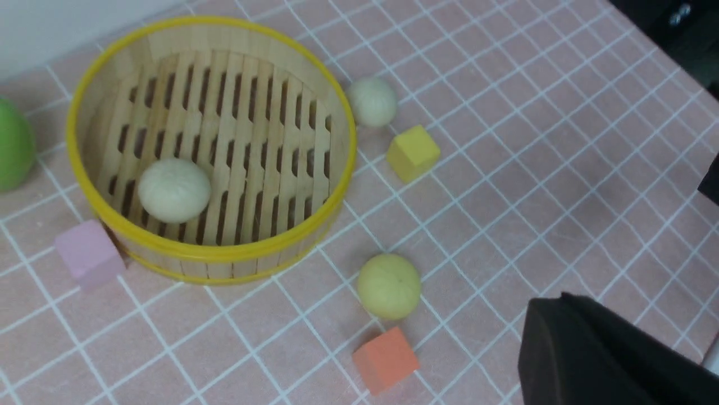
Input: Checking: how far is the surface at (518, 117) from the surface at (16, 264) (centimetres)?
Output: About 49.5 centimetres
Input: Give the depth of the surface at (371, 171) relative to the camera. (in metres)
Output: About 0.495 metres
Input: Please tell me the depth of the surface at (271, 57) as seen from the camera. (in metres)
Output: About 0.479 metres
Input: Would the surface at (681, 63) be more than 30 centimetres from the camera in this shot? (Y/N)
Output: Y
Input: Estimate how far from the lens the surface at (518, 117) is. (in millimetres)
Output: About 569 millimetres
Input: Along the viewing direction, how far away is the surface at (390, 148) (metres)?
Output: About 0.486 metres
